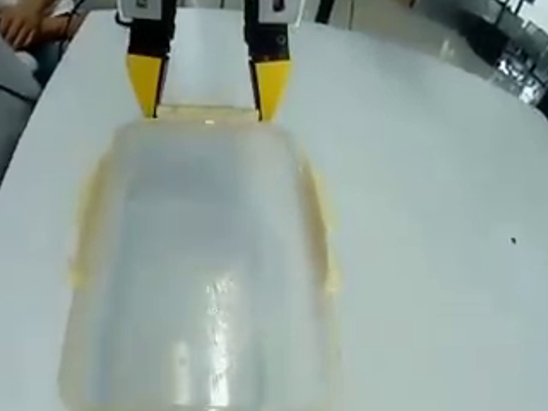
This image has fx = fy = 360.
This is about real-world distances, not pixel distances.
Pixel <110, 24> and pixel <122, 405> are 0.581 m apart.
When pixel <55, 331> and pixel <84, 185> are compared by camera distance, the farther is pixel <84, 185>.
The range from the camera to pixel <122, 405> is 0.133 m.
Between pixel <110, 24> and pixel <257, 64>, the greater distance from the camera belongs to pixel <110, 24>.
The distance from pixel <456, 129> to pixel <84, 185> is 0.539 m.
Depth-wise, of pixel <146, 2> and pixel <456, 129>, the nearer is pixel <146, 2>.
